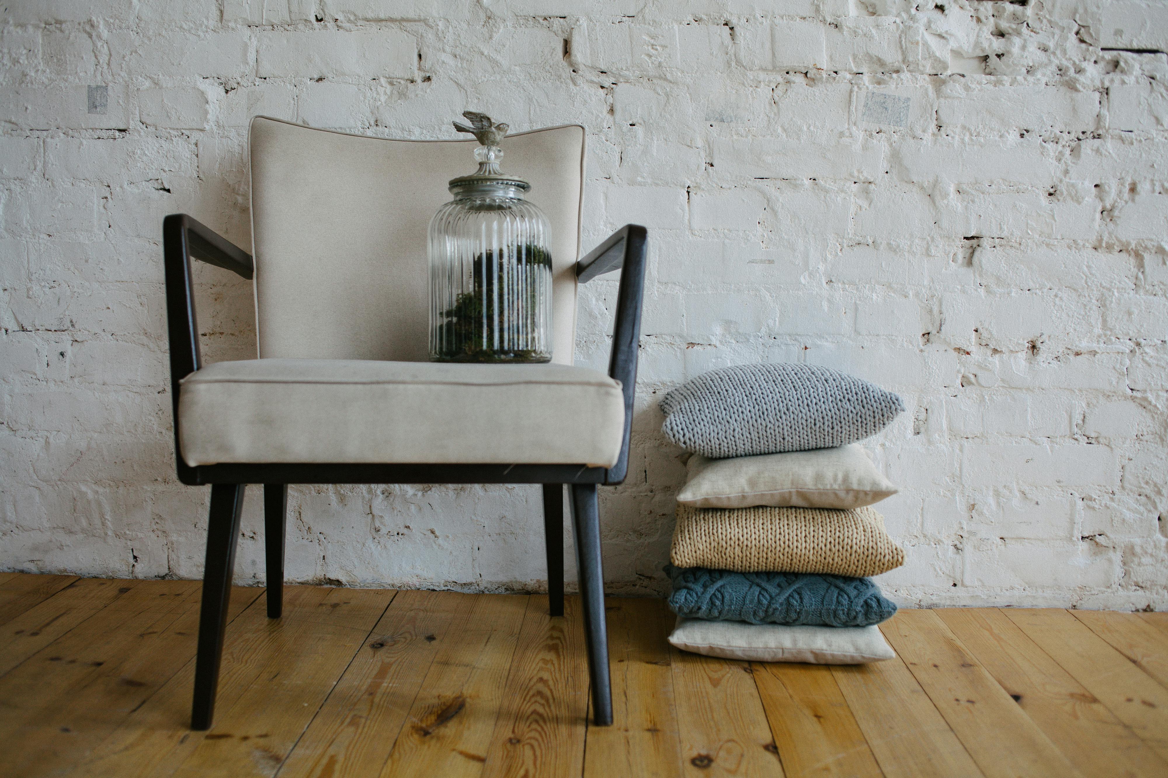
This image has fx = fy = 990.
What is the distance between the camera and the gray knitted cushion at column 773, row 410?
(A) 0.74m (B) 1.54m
(B) 1.54m
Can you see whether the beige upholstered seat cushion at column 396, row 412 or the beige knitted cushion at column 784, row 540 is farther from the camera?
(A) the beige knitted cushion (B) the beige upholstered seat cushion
(A) the beige knitted cushion
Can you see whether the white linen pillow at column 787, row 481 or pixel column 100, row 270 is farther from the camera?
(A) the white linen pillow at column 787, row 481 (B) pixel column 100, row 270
(B) pixel column 100, row 270
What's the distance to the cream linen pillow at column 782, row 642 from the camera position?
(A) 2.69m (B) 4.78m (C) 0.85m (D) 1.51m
(D) 1.51m
